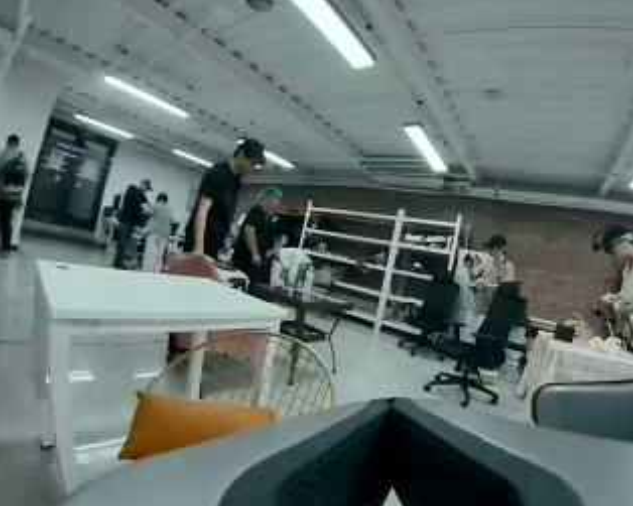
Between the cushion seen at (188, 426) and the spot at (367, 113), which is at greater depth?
The spot at (367, 113)
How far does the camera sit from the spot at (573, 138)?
~2.47 meters
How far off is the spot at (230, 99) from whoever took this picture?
~4.21 meters
